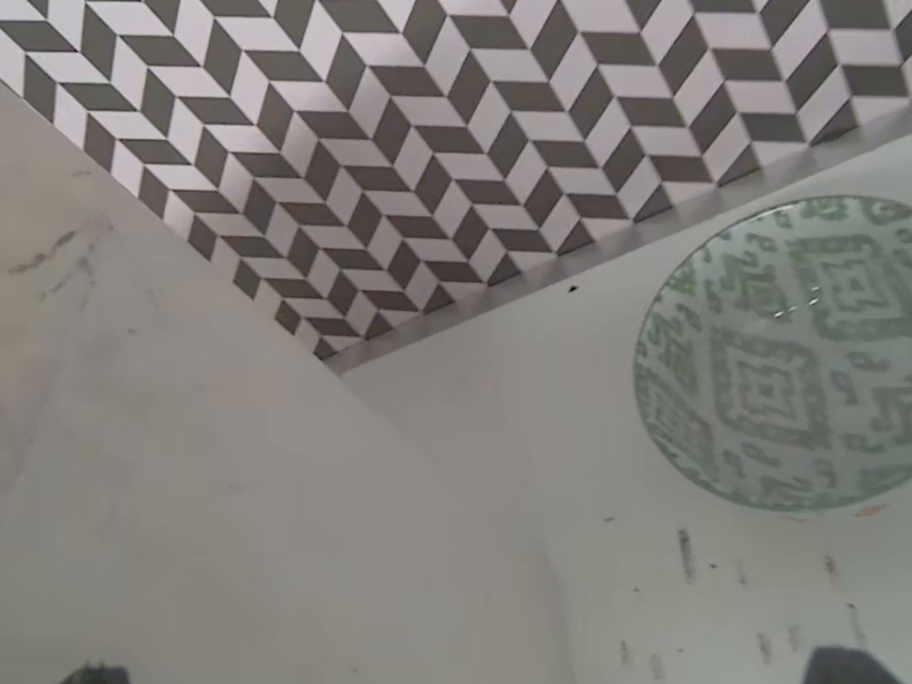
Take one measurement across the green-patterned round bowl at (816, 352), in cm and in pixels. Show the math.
Physical size: about 10.8 cm
Edges: (759, 212), (878, 495)
Apparent size = sqrt((878 - 759)^2 + (495 - 212)^2) = 307 px
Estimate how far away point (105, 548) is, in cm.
14.3
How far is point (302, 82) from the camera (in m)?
0.401
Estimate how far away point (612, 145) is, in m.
0.414
